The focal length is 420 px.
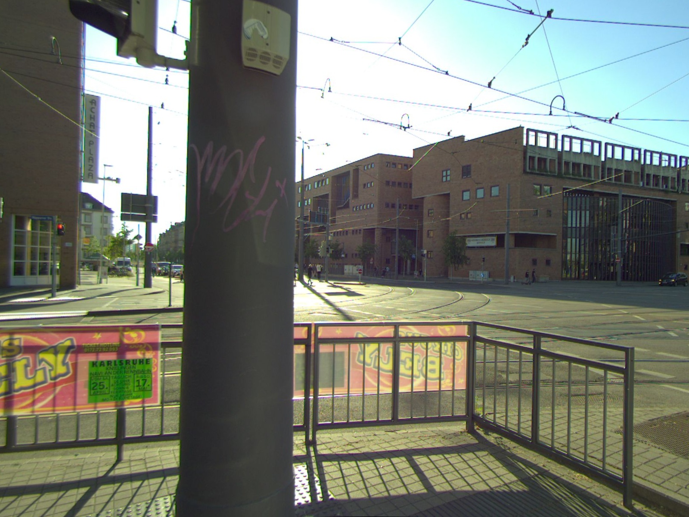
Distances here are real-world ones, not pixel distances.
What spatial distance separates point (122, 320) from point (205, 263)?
10.6 m

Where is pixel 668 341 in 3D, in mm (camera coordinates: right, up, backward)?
(6885, -1704, -8567)

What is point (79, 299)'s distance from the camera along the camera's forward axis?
17391mm

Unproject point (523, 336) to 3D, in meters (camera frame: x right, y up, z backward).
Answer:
(3.95, -1.65, -9.09)

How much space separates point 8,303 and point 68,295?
4.70 m

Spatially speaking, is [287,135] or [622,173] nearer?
[287,135]

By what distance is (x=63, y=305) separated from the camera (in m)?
14.6

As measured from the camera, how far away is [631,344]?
8.28 meters

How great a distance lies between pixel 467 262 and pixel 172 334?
189 feet

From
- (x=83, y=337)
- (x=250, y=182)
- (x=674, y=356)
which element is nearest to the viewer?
(x=250, y=182)

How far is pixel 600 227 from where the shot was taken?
58.0 meters

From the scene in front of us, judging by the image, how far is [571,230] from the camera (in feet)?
192

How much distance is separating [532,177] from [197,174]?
6192 cm

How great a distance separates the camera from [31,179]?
23.6 m

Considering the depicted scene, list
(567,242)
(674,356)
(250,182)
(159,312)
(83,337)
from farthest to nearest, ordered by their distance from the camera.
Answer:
(567,242) → (159,312) → (83,337) → (674,356) → (250,182)

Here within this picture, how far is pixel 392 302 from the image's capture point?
16603mm

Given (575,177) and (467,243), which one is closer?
(575,177)

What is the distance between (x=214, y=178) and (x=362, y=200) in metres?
78.5

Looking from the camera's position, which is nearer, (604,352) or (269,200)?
(269,200)

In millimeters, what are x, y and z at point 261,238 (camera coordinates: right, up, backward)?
(-349, 82, -1823)

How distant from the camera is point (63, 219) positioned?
79.4 ft

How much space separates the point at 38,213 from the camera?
20002 mm

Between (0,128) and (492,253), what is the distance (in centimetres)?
5279
